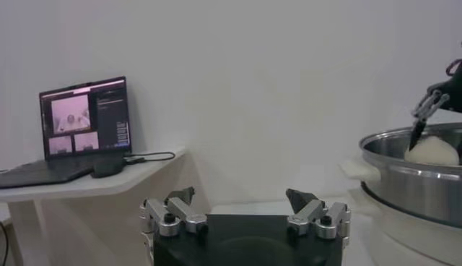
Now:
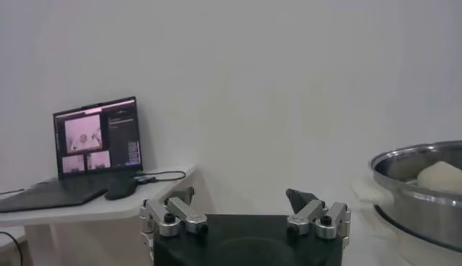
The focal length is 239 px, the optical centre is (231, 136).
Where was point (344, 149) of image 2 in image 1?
[335, 134]
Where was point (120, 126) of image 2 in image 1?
[109, 107]
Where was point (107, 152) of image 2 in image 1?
[95, 133]
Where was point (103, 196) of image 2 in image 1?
[89, 175]
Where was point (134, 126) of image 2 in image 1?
[124, 107]
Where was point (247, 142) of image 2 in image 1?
[238, 125]
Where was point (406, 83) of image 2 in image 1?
[398, 68]
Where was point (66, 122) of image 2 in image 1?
[53, 102]
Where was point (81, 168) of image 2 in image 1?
[69, 150]
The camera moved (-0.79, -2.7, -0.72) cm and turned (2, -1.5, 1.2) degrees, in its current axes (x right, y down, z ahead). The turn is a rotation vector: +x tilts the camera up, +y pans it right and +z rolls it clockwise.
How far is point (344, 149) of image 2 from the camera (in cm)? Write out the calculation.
Same point in image 1: (335, 134)
Lens distortion: small
With the camera's turn undone = (335, 134) rotated by (-2, 1.5, -1.2) degrees = (343, 140)
Parallax in y = 140 − 149 = -9 px, too small to triangulate
Estimated depth ≈ 68.6 cm
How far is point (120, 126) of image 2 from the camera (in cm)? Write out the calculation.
Same point in image 1: (109, 107)
Lens distortion: small
With the camera's turn undone = (109, 107) rotated by (-2, 1.5, -1.2) degrees = (117, 118)
Parallax in y = 118 − 126 = -8 px, too small to triangulate
Estimated depth ≈ 81.6 cm
